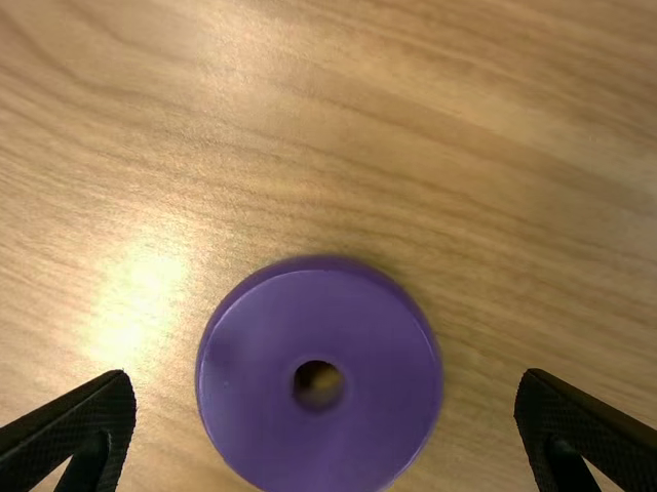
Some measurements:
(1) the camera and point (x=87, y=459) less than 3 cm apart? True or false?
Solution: False.
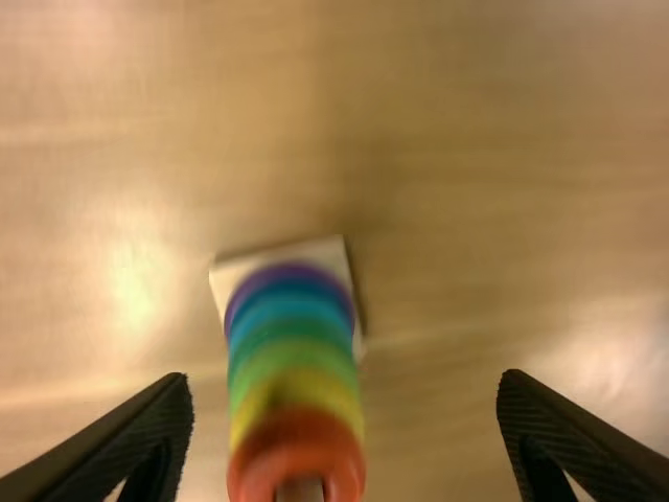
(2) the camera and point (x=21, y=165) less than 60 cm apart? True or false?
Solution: True.
